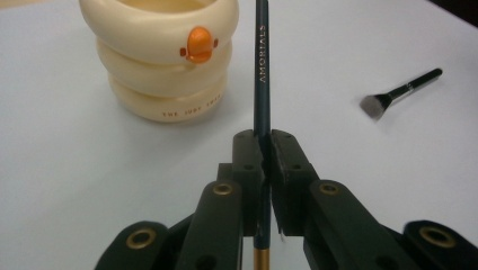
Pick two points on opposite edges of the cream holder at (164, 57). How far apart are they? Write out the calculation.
Physical span ~ 9.2 cm
Edges: (102, 61), (229, 61)
Span in pixels = 229 - 102 = 127 px
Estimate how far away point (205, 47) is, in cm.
15.0
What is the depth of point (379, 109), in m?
0.253
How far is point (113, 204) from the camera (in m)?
0.172
